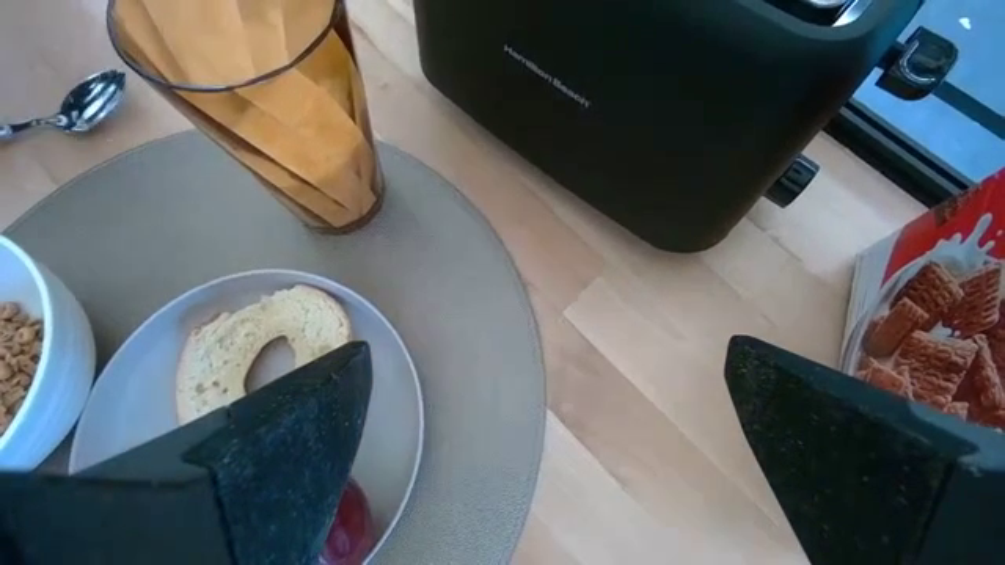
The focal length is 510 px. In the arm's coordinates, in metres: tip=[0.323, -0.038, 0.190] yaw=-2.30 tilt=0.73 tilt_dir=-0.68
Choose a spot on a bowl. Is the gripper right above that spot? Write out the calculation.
Bowl: at (47, 416)
Going straight down, the gripper lands at: (534, 439)
Error right in the image: about -0.246 m
Error up in the image: about 0.005 m
Image right, in the arm's axes = (cos(yaw), sin(yaw)) = (cos(-2.30), sin(-2.30)) = (-0.666, -0.746)
Image up, in the arm's axes = (-sin(yaw), cos(yaw)) = (0.746, -0.666)
Move = error right * image right + error up * image up = -0.246 * (-0.666, -0.746) + 0.005 * (0.746, -0.666) = (0.168, 0.180) m
Goal = tip + move = (0.323, -0.038) + (0.168, 0.180) = (0.491, 0.142) m
Distance to move = sqrt(0.168^2 + 0.180^2) = 0.246 m
Lined up (within 0.02 m)? 0.246 >= 0.02, so no
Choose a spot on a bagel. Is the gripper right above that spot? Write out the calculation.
Bagel: at (299, 314)
Going straight down, the gripper lands at: (534, 439)
Error right in the image: about -0.140 m
Error up in the image: about 0.069 m
Image right, in the arm's axes = (cos(yaw), sin(yaw)) = (cos(-2.30), sin(-2.30)) = (-0.666, -0.746)
Image up, in the arm's axes = (-sin(yaw), cos(yaw)) = (0.746, -0.666)
Move = error right * image right + error up * image up = -0.140 * (-0.666, -0.746) + 0.069 * (0.746, -0.666) = (0.145, 0.058) m
Goal = tip + move = (0.323, -0.038) + (0.145, 0.058) = (0.468, 0.020) m
Distance to move = sqrt(0.145^2 + 0.058^2) = 0.156 m
Lined up (within 0.02 m)? 0.156 >= 0.02, so no
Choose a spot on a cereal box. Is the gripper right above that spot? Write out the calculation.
Cereal box: at (922, 350)
Going straight down, the gripper lands at: (534, 439)
Error right in the image: about 0.182 m
Error up in the image: about 0.035 m
Image right, in the arm's axes = (cos(yaw), sin(yaw)) = (cos(-2.30), sin(-2.30)) = (-0.666, -0.746)
Image up, in the arm's axes = (-sin(yaw), cos(yaw)) = (0.746, -0.666)
Move = error right * image right + error up * image up = 0.182 * (-0.666, -0.746) + 0.035 * (0.746, -0.666) = (-0.095, -0.159) m
Goal = tip + move = (0.323, -0.038) + (-0.095, -0.159) = (0.228, -0.197) m
Distance to move = sqrt((-0.095)^2 + (-0.159)^2) = 0.185 m
Lined up (within 0.02 m)? 0.185 >= 0.02, so no
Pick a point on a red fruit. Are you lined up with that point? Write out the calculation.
Red fruit: at (350, 540)
Going straight down, the gripper lands at: (534, 439)
Error right in the image: about -0.091 m
Error up in the image: about -0.051 m
Image right, in the arm's axes = (cos(yaw), sin(yaw)) = (cos(-2.30), sin(-2.30)) = (-0.666, -0.746)
Image up, in the arm's axes = (-sin(yaw), cos(yaw)) = (0.746, -0.666)
Move = error right * image right + error up * image up = -0.091 * (-0.666, -0.746) + (-0.051) * (0.746, -0.666) = (0.023, 0.102) m
Goal = tip + move = (0.323, -0.038) + (0.023, 0.102) = (0.346, 0.064) m
Distance to move = sqrt(0.023^2 + 0.102^2) = 0.105 m
Lined up (within 0.02 m)? 0.105 >= 0.02, so no
